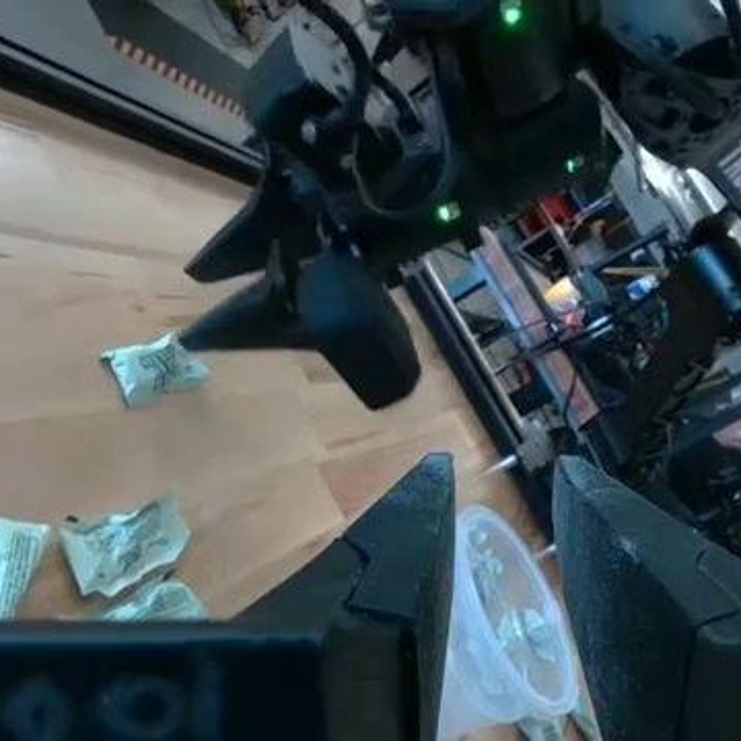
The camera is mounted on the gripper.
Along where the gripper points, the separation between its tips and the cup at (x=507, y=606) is 20.6 cm.
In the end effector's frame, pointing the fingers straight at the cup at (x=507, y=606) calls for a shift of 2.0 cm to the right and 18.8 cm down.
